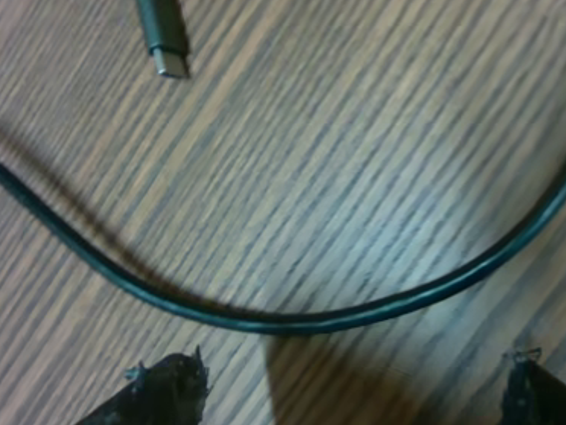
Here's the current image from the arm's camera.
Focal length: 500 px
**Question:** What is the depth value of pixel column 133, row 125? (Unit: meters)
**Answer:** ~0.151 m

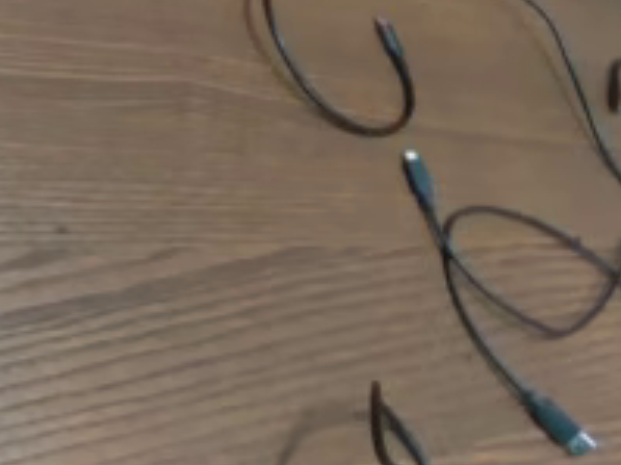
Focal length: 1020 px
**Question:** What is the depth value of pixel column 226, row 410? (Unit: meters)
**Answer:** ~0.476 m

